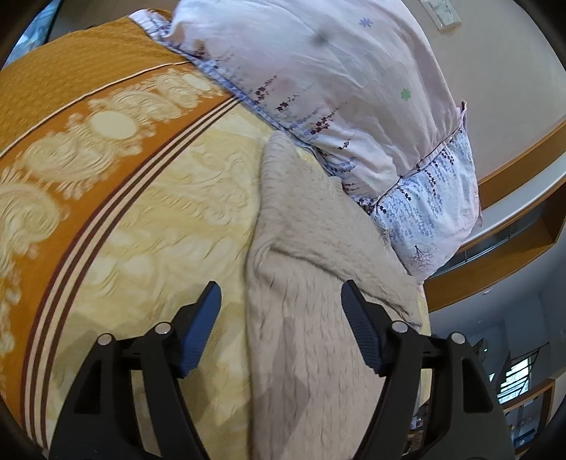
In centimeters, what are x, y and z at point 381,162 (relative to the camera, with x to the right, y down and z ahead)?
(18.7, -12.9, 36.2)

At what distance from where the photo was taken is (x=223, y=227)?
156 mm

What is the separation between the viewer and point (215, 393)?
96mm

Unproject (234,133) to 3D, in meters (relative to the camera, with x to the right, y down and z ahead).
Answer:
(-0.054, -0.112, 0.227)

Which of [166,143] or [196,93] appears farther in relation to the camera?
[196,93]

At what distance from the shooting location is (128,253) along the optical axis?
99 millimetres

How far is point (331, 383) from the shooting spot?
0.509ft

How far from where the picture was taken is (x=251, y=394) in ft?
0.357

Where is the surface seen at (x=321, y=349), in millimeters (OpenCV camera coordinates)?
(34, 102, 166)

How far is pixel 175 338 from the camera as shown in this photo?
67 mm

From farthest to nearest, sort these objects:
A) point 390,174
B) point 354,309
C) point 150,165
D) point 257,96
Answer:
point 390,174, point 257,96, point 150,165, point 354,309

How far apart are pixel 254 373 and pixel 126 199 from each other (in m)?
0.133

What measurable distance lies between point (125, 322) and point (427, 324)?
855 mm

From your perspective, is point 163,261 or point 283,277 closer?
point 163,261

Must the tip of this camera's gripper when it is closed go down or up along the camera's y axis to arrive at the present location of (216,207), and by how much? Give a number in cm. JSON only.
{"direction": "up", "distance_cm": 5.3}

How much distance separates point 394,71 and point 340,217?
0.248 m

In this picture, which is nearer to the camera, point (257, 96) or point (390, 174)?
point (257, 96)

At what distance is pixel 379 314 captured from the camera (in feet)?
0.270

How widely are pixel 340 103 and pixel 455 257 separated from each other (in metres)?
1.857

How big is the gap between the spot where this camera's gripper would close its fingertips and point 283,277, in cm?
3.5

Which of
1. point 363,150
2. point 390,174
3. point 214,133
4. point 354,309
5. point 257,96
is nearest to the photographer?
point 354,309

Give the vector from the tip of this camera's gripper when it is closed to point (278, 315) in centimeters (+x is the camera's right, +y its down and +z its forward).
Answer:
(-0.2, 2.6, 2.0)

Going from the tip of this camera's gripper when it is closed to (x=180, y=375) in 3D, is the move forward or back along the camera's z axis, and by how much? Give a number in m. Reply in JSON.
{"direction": "back", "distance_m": 0.073}

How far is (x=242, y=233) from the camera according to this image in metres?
0.167

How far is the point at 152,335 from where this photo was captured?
2.56 inches

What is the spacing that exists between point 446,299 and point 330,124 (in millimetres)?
1891

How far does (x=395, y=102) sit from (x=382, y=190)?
0.612 feet
